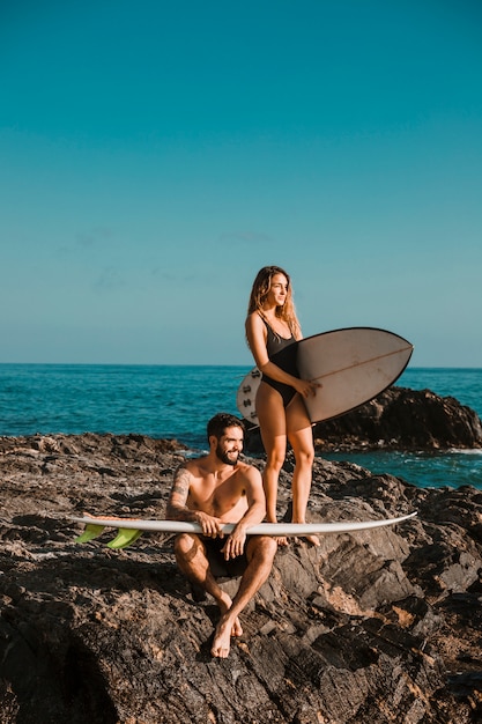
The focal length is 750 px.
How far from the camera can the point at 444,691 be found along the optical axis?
5234 millimetres

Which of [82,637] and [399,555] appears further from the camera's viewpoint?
[399,555]

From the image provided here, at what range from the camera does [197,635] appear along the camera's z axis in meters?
4.73

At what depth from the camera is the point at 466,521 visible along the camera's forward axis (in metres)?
9.14

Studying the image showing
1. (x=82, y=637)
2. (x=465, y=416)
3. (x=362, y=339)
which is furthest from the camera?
(x=465, y=416)

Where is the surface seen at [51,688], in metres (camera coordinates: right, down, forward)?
(-1.11, 1.90, 4.39)

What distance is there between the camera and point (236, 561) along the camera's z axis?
509cm

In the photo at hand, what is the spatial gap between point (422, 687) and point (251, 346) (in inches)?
108

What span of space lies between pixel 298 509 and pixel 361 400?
116 cm

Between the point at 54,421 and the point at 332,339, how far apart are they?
2843 centimetres

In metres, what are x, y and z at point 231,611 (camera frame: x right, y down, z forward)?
(-0.06, 1.58, 4.79)

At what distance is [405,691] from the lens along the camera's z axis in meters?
5.05

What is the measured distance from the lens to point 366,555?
6758 millimetres

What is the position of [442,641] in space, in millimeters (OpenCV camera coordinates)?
(1668, 2314, 6242)

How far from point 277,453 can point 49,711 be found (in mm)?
2586

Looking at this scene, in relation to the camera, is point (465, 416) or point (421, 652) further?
point (465, 416)

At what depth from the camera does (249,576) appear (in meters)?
4.84

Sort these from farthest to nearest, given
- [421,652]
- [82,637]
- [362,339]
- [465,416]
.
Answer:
[465,416] → [362,339] → [421,652] → [82,637]

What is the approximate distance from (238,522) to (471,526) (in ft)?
16.6

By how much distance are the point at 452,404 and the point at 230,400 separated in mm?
29429

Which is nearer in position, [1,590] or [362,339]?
[1,590]

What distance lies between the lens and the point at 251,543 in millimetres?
4938

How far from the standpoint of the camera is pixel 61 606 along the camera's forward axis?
15.1 feet
